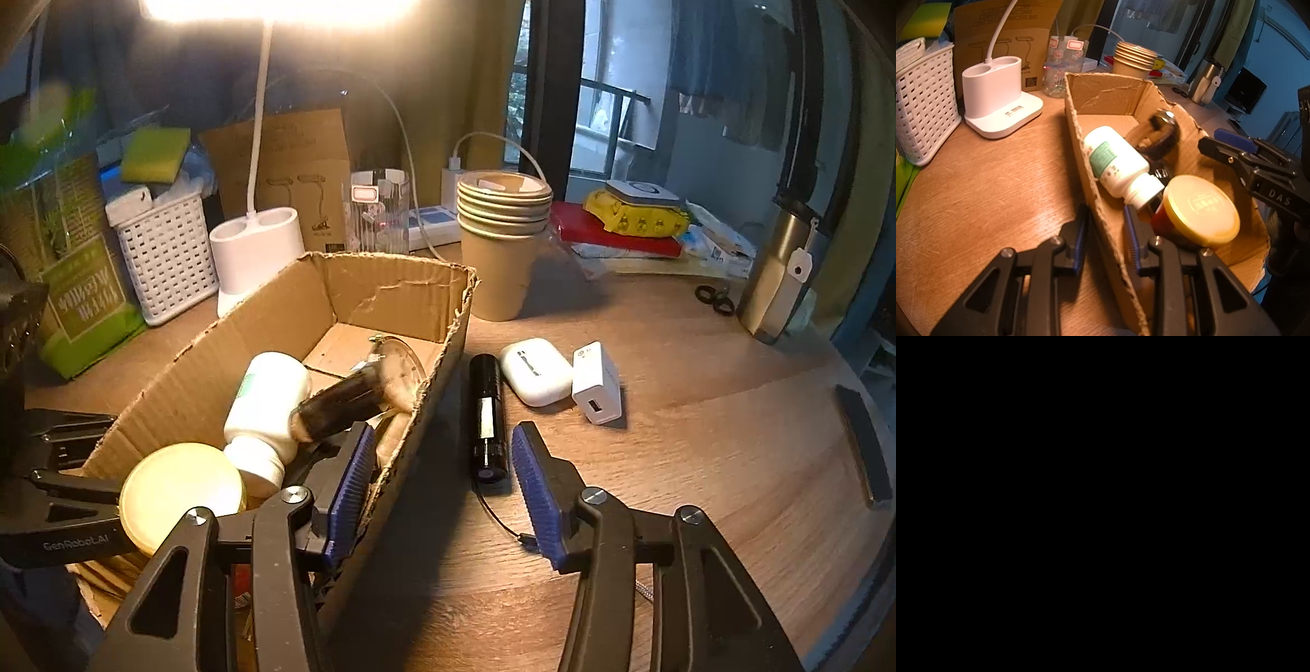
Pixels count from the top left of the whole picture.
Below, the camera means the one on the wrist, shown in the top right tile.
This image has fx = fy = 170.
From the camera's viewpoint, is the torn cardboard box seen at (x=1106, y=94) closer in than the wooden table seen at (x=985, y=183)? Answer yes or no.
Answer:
No.
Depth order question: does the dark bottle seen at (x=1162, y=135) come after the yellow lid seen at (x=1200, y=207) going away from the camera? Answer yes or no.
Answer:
Yes.
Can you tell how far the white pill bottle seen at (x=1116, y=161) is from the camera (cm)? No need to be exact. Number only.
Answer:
13
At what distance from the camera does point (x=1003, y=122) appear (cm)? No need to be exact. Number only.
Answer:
17
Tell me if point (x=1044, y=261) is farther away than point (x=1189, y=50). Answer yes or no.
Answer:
No.
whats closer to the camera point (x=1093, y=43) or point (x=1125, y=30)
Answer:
point (x=1093, y=43)
